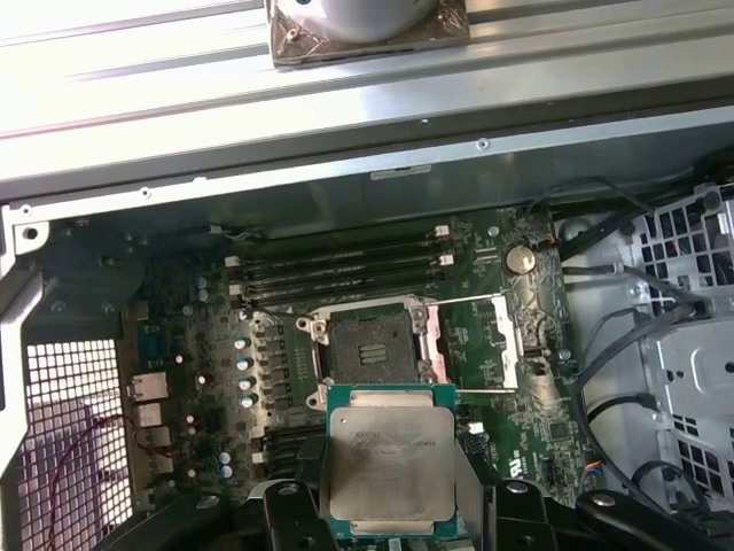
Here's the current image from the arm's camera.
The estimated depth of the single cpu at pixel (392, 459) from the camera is 156 mm.
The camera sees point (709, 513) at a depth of 257 mm.
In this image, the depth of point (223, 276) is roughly 331 mm.
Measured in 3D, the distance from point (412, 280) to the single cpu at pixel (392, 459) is 182 mm.
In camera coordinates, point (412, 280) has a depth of 326 mm.
